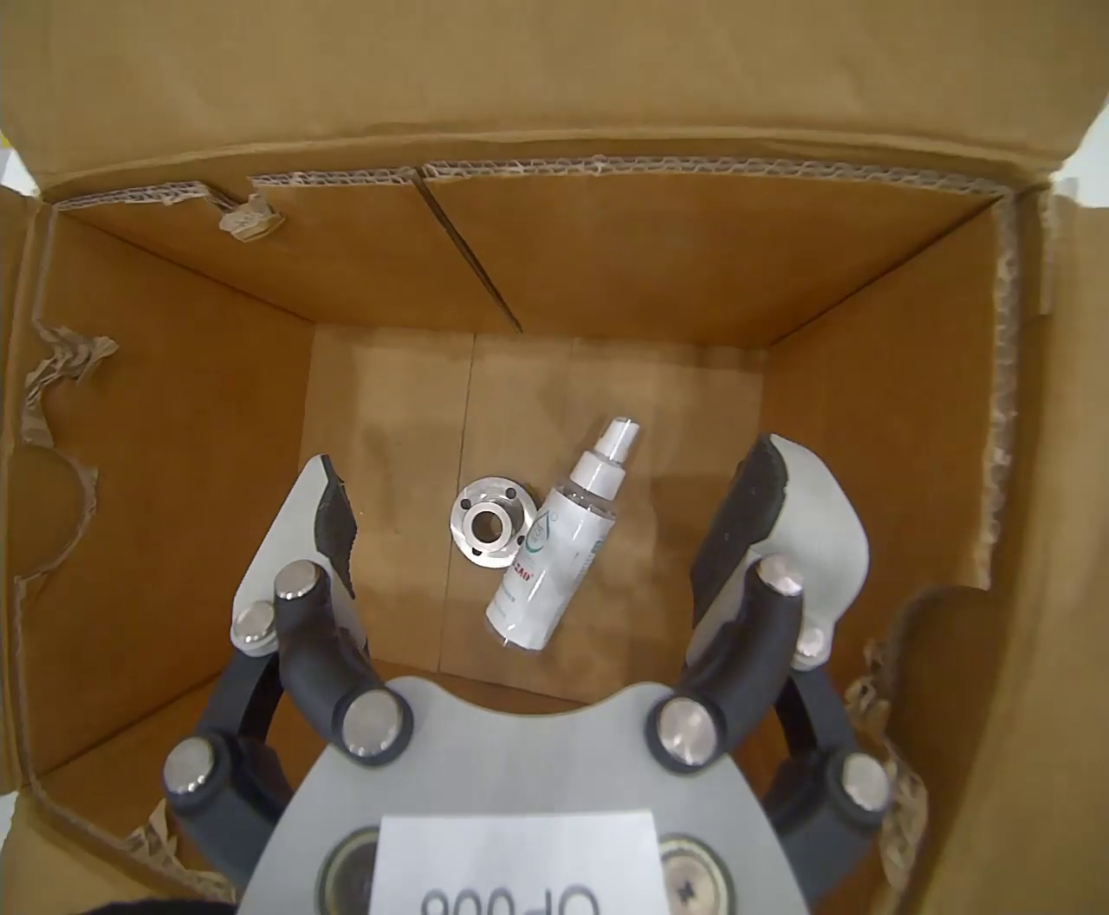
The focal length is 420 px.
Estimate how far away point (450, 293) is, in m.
0.202
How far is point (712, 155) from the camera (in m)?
0.101
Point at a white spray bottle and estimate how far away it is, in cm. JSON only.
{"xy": [558, 540], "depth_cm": 20.9}
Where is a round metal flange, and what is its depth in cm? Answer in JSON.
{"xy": [489, 522], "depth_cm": 25.1}
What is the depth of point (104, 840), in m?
0.126
